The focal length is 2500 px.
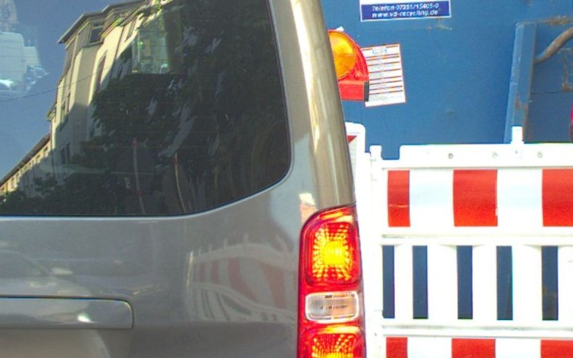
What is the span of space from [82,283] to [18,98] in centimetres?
39

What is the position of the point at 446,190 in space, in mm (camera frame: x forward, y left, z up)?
(10935, -699, -49)

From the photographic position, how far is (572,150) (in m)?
12.3

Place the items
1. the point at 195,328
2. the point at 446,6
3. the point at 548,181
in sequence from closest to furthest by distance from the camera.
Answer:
the point at 195,328, the point at 548,181, the point at 446,6

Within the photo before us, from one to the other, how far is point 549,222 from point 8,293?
6.10 metres

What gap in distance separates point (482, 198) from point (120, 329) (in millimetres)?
6057

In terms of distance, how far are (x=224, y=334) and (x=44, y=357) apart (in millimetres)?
361

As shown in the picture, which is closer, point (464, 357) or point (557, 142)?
point (464, 357)

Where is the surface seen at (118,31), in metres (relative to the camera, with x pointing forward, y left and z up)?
(5.03, 0.34, 0.29)

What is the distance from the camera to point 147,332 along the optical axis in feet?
16.3

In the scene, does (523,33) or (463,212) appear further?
(523,33)

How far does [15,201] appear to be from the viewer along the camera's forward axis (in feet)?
16.4

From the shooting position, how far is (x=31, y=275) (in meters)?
4.94

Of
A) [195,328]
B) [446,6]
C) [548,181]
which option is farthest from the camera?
[446,6]

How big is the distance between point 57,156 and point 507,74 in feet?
24.3

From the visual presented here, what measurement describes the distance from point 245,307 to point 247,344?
0.28 feet

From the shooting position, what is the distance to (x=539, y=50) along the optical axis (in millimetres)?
12187

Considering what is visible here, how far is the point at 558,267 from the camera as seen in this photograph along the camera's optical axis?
1235 cm

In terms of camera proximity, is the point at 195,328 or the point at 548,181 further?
the point at 548,181

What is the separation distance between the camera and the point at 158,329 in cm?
496

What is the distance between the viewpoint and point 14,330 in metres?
4.93

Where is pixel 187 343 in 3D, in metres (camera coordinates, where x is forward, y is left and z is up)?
(4.99, 0.20, -0.32)

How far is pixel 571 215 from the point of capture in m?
10.8
